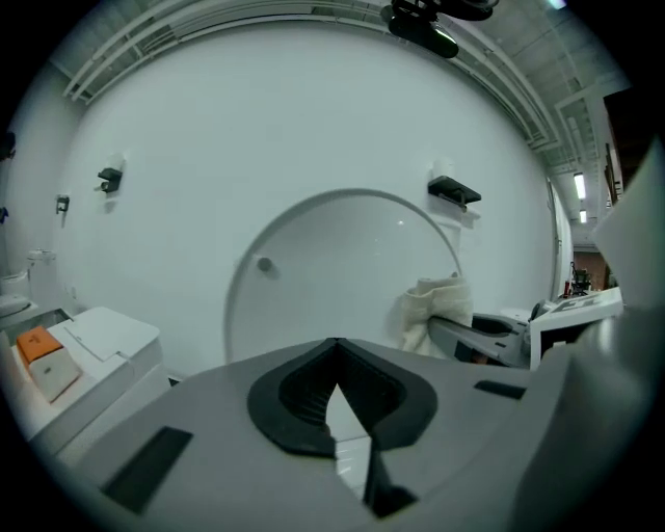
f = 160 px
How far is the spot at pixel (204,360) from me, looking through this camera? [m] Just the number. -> 0.484
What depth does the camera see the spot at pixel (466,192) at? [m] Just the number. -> 0.546
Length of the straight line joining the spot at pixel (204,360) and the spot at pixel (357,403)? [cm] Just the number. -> 75.3
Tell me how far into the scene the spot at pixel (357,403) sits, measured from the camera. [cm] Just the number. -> 8.0
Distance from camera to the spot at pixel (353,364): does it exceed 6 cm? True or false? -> True.
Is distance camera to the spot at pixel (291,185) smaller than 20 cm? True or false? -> False.
